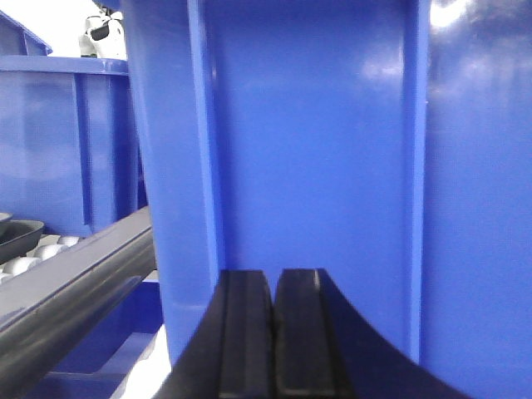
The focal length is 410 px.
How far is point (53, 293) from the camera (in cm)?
26.0
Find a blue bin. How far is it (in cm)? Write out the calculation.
Location: (69, 141)
Opposite edges: (69, 58), (69, 233)
Size in pixels = 233 - 58 = 175 px
True size ≈ 17.3 cm
Depth = focal length × true size / size in pixels = 410 × 17.3 / 175 = 40.5 cm
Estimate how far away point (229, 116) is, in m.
0.146
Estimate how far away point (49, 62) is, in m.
0.380
